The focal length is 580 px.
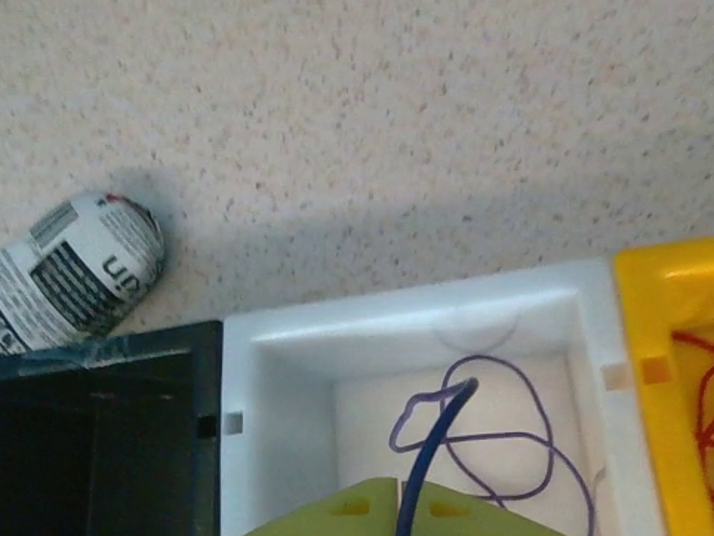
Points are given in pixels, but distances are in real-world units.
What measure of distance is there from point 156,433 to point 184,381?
61 millimetres

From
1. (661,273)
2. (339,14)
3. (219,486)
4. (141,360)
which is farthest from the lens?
(339,14)

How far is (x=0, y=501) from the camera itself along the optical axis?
22.5cm

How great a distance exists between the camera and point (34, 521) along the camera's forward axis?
23.7 cm

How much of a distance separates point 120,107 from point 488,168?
8.79 inches

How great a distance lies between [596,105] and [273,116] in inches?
6.46

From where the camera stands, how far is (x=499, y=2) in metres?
0.299

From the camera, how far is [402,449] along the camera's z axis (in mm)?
233

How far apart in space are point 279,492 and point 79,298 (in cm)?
15.0

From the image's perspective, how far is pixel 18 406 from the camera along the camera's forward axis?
9.17 inches

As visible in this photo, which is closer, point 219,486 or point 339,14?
point 219,486

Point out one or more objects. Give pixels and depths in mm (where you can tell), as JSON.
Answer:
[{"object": "white bin", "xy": [291, 363], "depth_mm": 205}, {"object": "yellow bin", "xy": [645, 289], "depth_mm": 152}, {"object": "labelled white roll", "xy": [51, 283], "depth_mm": 275}, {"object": "thin purple cable", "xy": [519, 437]}]

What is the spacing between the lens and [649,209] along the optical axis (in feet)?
0.783

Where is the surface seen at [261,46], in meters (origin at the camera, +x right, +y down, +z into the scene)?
(-0.054, -0.125, 0.338)

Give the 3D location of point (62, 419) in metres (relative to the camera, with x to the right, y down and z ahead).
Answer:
(-0.126, 0.065, 0.253)

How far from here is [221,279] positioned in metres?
0.292

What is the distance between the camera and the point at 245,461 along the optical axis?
0.563ft

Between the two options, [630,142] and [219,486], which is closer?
[219,486]
